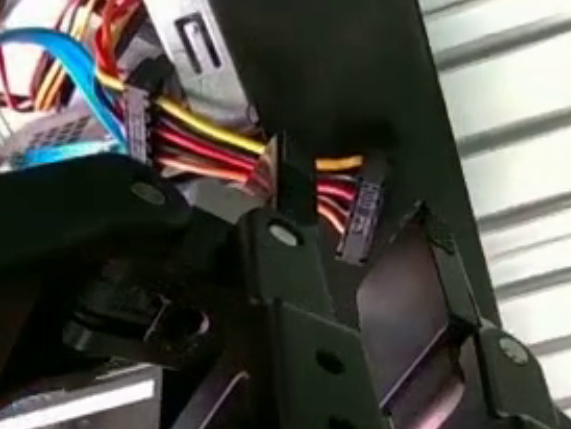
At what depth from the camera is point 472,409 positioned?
0.361ft

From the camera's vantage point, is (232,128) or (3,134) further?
(3,134)

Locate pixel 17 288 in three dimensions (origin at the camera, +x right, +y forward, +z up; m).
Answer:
(-0.029, 0.091, -0.008)

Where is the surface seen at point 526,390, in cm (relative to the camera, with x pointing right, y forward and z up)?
(3.5, 11.6, -2.5)

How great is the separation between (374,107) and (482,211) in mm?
225

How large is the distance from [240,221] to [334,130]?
0.171 feet

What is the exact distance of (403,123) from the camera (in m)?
0.165

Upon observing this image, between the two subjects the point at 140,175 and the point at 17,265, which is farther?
the point at 140,175

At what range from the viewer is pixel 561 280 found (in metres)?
0.394

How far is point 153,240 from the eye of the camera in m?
0.106

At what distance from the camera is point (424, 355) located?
0.129 meters

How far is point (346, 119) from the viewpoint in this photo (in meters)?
0.165

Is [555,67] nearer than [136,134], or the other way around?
[136,134]

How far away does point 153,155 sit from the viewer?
172mm

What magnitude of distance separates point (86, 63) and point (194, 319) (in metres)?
0.122

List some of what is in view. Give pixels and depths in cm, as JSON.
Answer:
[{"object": "black connector", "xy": [361, 209], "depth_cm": 15.8}]

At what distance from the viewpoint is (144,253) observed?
105 mm

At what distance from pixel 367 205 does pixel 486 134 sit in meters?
0.214
